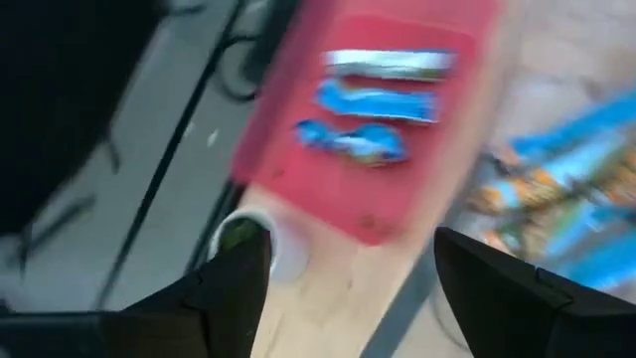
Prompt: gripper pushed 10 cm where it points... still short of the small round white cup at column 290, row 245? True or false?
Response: true

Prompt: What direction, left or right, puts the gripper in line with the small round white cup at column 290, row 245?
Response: left

